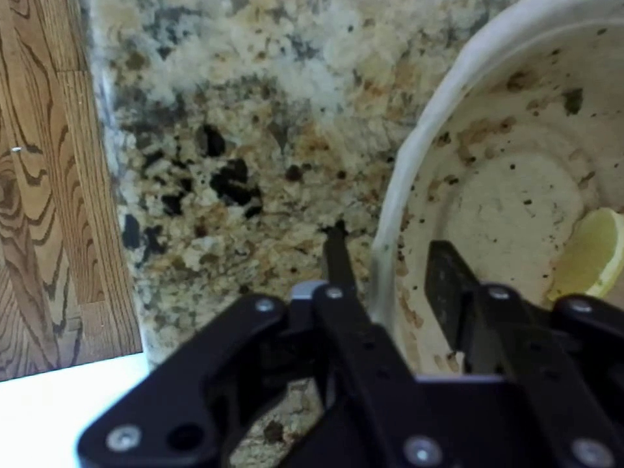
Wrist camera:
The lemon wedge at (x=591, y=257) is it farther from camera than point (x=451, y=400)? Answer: Yes.
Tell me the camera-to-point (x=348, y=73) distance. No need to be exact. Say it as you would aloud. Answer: Two hundred millimetres.
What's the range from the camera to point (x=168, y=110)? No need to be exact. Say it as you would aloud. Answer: One hundred eighty-two millimetres.
